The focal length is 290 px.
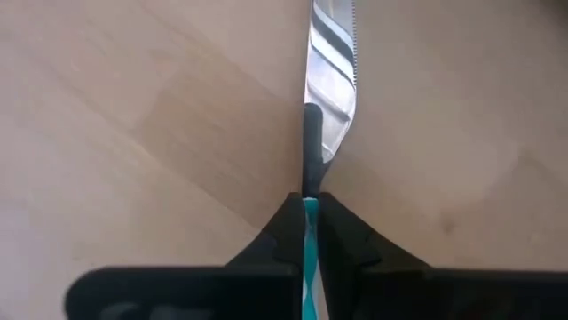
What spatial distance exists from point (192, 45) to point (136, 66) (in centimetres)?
2.3

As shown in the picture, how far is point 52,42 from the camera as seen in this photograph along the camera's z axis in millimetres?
109

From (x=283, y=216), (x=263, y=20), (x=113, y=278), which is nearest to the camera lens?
(x=113, y=278)

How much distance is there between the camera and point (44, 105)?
111 mm

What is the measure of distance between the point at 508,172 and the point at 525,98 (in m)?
0.031

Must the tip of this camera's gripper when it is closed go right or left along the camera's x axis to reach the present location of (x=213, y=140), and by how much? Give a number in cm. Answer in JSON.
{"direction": "left", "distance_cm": 3.8}

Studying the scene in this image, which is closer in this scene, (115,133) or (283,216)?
(283,216)

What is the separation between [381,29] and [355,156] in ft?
0.166

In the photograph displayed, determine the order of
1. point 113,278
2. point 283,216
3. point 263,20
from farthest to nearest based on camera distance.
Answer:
point 263,20 → point 283,216 → point 113,278

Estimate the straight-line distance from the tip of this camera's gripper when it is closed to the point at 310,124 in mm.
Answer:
32

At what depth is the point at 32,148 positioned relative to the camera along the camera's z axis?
0.369ft

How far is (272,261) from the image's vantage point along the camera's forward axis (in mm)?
58

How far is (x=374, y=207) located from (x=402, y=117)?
0.038 meters

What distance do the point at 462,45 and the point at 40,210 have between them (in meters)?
0.182

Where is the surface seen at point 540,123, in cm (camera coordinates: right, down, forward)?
(10.3, -1.4, 11.3)

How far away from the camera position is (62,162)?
11.3 centimetres

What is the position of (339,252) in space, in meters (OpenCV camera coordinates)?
(0.014, 0.023, 0.070)

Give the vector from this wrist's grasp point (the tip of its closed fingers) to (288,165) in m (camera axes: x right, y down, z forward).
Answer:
(-0.008, -0.016, 0.004)

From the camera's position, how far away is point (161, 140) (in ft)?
0.369

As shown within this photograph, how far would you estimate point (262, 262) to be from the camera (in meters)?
0.057

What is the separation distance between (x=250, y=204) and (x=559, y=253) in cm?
12.9

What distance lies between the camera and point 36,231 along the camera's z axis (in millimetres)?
116

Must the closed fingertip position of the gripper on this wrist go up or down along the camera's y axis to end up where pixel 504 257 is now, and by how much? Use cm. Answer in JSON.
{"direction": "down", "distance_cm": 2.2}

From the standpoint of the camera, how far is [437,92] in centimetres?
11.2

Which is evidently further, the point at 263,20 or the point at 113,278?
the point at 263,20

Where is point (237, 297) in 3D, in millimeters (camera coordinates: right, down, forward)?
(-5, 16, 33)
